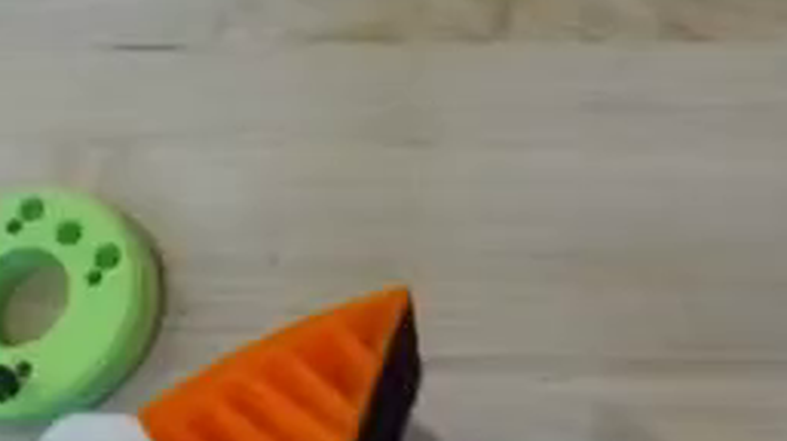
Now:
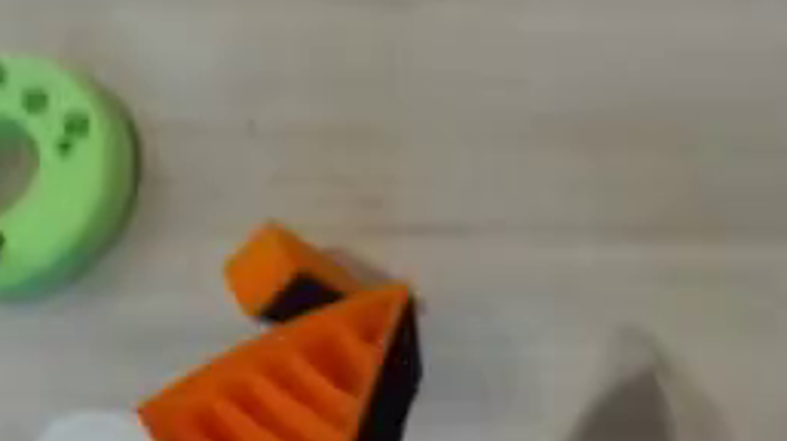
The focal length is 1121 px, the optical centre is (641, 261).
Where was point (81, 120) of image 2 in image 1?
[111, 254]
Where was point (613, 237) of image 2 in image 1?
[621, 369]
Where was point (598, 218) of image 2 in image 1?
[606, 351]
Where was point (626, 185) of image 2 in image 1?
[633, 319]
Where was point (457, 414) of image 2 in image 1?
out of view
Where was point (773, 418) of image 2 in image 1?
out of view
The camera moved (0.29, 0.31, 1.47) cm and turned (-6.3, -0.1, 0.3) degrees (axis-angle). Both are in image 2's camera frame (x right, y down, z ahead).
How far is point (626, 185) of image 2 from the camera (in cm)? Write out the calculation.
Match in image 1: (633, 319)
Lens distortion: small
With the camera's turn undone = (633, 319) rotated by (6.3, 0.1, -0.3) degrees = (635, 196)
Parallax in y = 196 - 185 = 11 px
Pixels from centre = 196 - 261 = -65 px
Depth = (focal length * move down - pixels from centre * move ahead) / parallax = (1121 * 0.31 - (-65) * 1.47) / 11 = (347.51 - (-95.55)) / 11 = 443.06 / 11 = 40.3 cm
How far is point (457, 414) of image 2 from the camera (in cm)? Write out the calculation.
Match in image 1: out of view, so can't triangulate
Depth by eye ~ 38.6 cm
